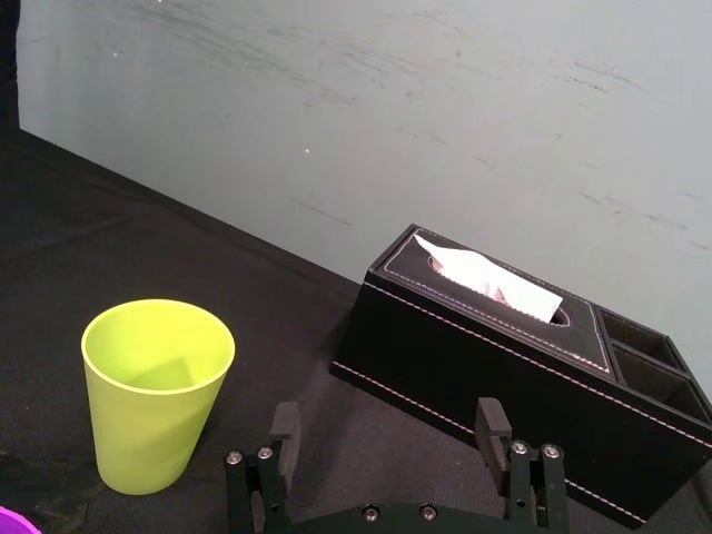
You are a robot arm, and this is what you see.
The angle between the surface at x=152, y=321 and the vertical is 7 degrees.
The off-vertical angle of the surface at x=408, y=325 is 0 degrees.
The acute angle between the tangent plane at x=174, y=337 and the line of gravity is 7 degrees.
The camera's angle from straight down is 64 degrees.
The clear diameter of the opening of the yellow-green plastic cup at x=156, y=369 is 5.8 centimeters.
